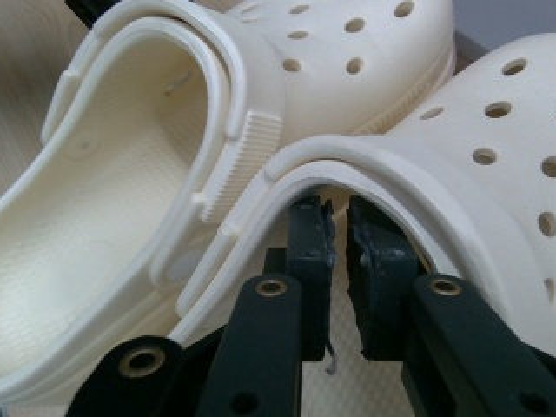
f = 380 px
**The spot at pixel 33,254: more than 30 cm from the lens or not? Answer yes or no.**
No

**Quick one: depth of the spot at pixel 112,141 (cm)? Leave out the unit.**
17.6

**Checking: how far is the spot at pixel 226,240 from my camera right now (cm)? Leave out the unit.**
9.5

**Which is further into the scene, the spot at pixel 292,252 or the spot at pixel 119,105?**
spot at pixel 119,105

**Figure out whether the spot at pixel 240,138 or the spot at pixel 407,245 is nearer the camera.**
spot at pixel 407,245

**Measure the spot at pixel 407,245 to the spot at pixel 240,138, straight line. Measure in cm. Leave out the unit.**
5.3

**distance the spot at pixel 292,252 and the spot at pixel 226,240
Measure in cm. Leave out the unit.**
2.3

